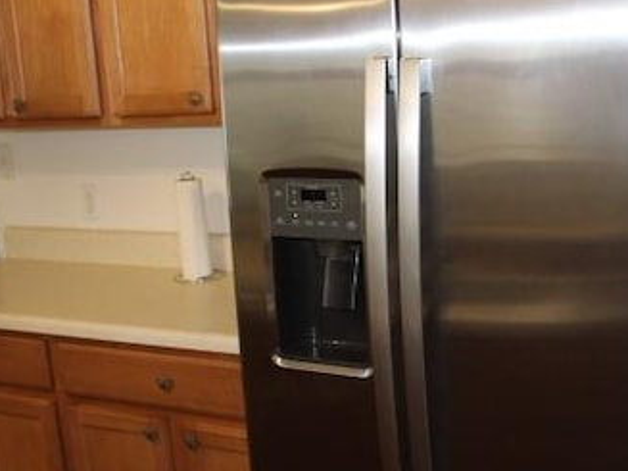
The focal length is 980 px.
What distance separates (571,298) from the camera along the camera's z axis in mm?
1554

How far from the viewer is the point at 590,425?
1578mm

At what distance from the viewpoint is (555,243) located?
1548 millimetres

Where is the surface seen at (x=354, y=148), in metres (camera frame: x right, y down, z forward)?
(0.07, -0.15, 1.72)

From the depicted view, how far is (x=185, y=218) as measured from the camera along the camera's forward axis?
2804 mm

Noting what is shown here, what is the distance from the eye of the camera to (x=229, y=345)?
2260 millimetres

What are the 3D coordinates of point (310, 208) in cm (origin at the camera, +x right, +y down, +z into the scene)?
(-1, -5, 180)

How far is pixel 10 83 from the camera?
2.90 metres

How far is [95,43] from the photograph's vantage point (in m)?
2.69

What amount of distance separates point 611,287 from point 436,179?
1.12ft

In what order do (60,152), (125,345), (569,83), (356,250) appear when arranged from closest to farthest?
(569,83) < (356,250) < (125,345) < (60,152)

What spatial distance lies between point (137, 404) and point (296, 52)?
109cm

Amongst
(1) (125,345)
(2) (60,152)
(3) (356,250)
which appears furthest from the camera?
(2) (60,152)

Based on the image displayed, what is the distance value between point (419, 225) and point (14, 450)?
1580 mm

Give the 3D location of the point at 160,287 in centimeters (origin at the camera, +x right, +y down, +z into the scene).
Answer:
(-43, 15, 281)

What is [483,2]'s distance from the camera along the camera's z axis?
61.3 inches

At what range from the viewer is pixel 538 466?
1.64 m

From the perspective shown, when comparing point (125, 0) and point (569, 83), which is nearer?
point (569, 83)

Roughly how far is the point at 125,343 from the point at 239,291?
60 cm

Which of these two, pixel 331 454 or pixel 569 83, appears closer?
pixel 569 83

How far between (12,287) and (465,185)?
1.79 meters

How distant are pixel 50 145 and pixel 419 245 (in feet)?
6.49
